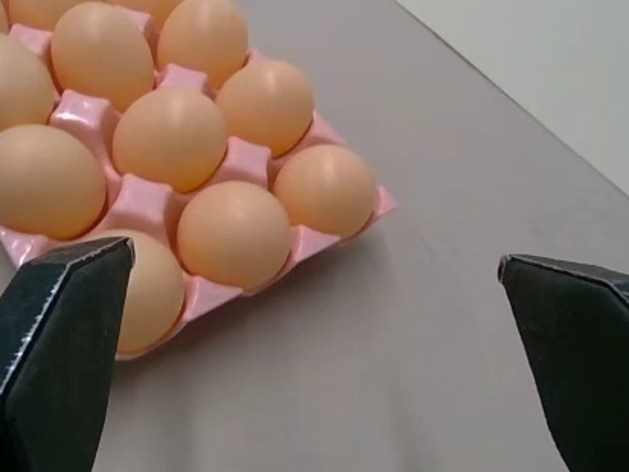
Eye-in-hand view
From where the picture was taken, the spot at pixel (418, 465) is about 20.1 centimeters away.
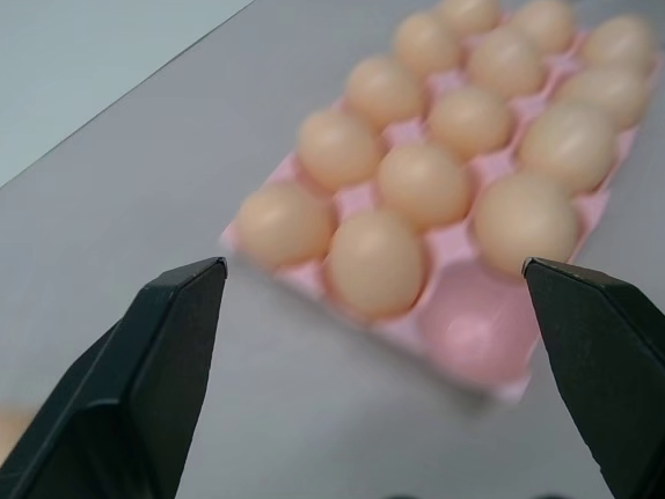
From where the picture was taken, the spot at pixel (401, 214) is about 18.7 centimeters away.
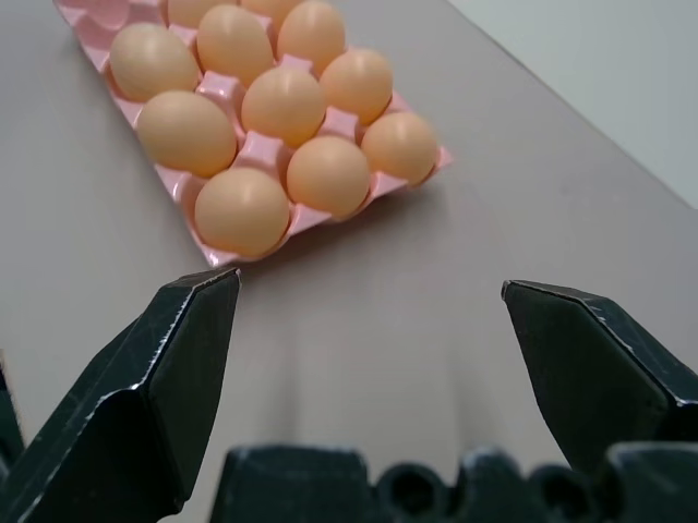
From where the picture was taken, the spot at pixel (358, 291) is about 20.4 centimeters away.
